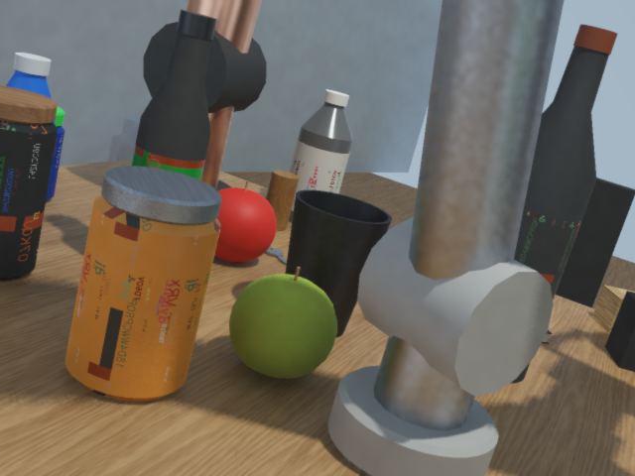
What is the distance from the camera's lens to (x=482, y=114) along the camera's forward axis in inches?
16.08

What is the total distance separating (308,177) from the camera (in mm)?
960

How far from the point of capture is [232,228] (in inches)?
29.34

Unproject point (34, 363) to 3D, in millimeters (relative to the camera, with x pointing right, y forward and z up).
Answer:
(-183, 504, -81)

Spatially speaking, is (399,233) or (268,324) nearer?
(399,233)

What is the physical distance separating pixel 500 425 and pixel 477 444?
12.0cm

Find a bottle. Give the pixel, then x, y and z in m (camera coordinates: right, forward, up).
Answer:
(322, 147), at (0.007, 0.948, 0.111)

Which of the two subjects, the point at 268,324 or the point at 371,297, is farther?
the point at 268,324

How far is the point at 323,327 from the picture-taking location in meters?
0.54

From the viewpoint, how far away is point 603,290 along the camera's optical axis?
0.91 meters

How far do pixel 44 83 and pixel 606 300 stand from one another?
2.127ft

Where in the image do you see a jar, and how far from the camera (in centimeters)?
(1,182), 57.4 centimeters

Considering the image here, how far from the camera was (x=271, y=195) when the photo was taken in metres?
0.92

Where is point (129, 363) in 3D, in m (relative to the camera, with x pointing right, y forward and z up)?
(-0.115, 0.474, -0.077)

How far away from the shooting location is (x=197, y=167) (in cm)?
65.6

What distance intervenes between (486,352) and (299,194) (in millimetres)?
253

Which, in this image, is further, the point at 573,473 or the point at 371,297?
the point at 573,473

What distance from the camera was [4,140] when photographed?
22.23 inches

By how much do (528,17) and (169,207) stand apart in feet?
0.73
